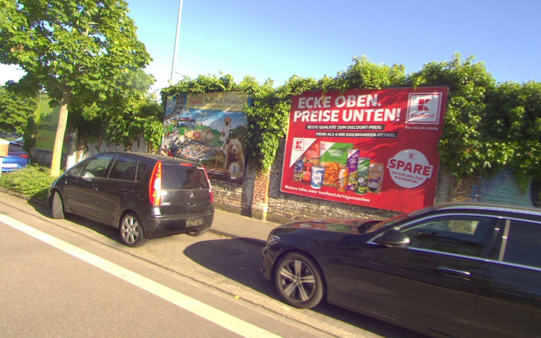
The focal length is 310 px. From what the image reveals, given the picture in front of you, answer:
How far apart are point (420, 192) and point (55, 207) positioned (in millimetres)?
7443

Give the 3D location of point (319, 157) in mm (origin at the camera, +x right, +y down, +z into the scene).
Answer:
(1181, -259, 7574)

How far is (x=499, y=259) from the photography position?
8.91ft

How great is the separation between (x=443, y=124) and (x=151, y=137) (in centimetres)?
881

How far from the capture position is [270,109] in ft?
27.0

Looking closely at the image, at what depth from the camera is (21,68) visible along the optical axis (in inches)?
335

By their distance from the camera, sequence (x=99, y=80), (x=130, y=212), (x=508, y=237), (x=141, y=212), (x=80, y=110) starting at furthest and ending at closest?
(x=80, y=110)
(x=99, y=80)
(x=130, y=212)
(x=141, y=212)
(x=508, y=237)

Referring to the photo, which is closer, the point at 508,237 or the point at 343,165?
the point at 508,237

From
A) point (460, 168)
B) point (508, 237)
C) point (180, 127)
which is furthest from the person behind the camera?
point (180, 127)

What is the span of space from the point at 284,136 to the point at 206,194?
9.93 ft

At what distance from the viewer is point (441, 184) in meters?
6.23

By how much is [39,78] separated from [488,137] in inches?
422

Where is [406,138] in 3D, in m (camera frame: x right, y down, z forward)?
(2.88, -0.62, 6.59)

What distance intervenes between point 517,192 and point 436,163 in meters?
1.42

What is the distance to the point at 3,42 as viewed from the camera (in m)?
7.79

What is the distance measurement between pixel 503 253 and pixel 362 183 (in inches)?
173

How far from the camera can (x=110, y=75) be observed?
830cm

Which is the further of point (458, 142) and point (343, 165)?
point (343, 165)

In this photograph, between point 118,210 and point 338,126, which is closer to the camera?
point 118,210

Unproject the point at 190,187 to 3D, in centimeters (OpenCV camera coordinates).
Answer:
(-146, 33, 572)

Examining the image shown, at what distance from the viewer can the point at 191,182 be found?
226 inches

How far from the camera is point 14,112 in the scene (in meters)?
55.3

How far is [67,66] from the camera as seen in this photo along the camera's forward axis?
7.95 metres
